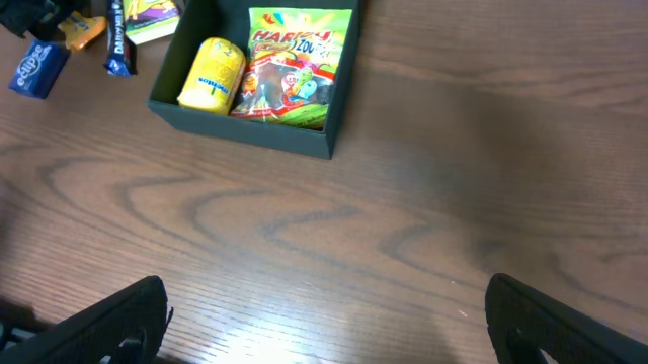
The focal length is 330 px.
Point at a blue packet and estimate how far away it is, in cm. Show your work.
Location: (46, 56)
Endpoints: (25, 94), (52, 43)
Apparent size = sqrt((52 - 25)**2 + (94 - 43)**2) = 58 px
Actual size ~ 7.8 cm
Depth = focal length * actual size / apparent size = 330 * 7.8 / 58 = 44.4 cm
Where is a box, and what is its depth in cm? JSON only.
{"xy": [215, 18], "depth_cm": 43.5}
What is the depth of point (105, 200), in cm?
40.3
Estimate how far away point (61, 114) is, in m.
0.440
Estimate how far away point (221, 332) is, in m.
0.354
